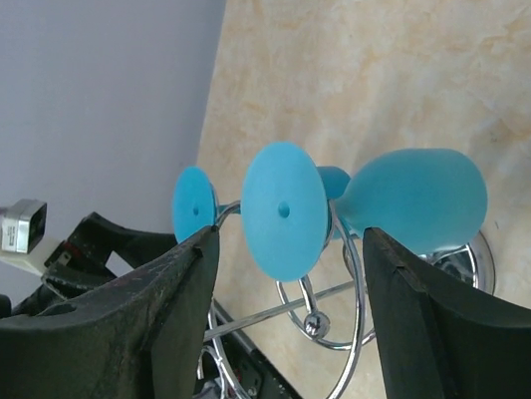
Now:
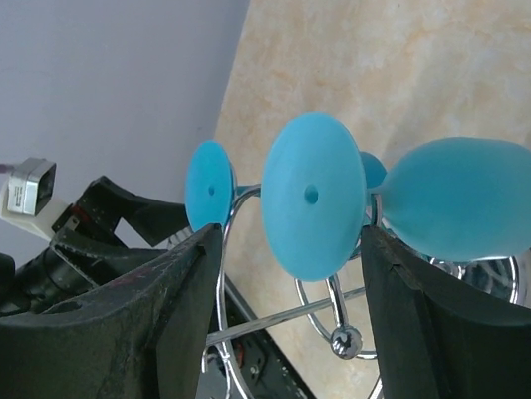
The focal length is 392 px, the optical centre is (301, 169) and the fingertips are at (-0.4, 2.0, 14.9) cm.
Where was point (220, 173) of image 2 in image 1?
[203, 194]
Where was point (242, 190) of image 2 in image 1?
[224, 207]
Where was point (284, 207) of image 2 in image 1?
[262, 222]
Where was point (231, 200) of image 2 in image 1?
[214, 217]
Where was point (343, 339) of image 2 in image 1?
[314, 322]
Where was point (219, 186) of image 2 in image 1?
[202, 206]
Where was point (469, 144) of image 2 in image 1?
[413, 154]
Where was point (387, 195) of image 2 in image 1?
[347, 204]
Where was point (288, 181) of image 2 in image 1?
[263, 200]
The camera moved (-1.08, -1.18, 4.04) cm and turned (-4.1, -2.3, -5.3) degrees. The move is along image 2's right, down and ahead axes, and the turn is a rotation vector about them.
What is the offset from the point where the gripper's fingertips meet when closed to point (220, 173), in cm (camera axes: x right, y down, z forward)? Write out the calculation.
In image 1: (203, 194)
Lens distortion: small
With the camera's turn undone = (203, 194) rotated by (4.1, 2.3, 5.3) degrees = (219, 158)
Shift in y = 158 - 173 = -15 px
Pixels from centre = 158 - 169 = -11 px
Depth = (focal length · move down - pixels from centre · move ahead) / shift = (392 · (-1.18) - (-11) · 4.04) / (-15) = (-462.56 - (-44.44)) / (-15) = -418.12 / (-15) = 27.9 cm
Right of the camera = (x - centre x) · depth / focal length = (220 - 301) · 27.9 / 392 = -5.8 cm
Down from the camera = (y - centre y) · depth / focal length = (173 - 169) · 27.9 / 392 = 0.3 cm
Offset = (right, down, depth) - fingertips = (-5.8, 0.3, 27.9) - (-0.4, 2.0, 14.9) = (-5.4, -1.7, 13.0) cm
Between the fingers? no
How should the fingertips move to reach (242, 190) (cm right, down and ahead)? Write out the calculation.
In image 1: (224, 207)
Lens distortion: small
With the camera's turn undone = (224, 207) rotated by (4.1, 2.3, 5.3) degrees = (239, 172)
Shift in y = 172 - 190 = -18 px
Pixels from centre = 172 - 169 = 3 px
Depth = (focal length · move down - pixels from centre · move ahead) / shift = (392 · (-1.18) - 3 · 4.04) / (-18) = (-462.56 - 12.12) / (-18) = -474.68 / (-18) = 26.4 cm
Right of the camera = (x - centre x) · depth / focal length = (242 - 301) · 26.4 / 392 = -4.0 cm
Down from the camera = (y - centre y) · depth / focal length = (190 - 169) · 26.4 / 392 = 1.4 cm
Offset = (right, down, depth) - fingertips = (-4.0, 1.4, 26.4) - (-0.4, 2.0, 14.9) = (-3.6, -0.6, 11.5) cm
Between the fingers? no
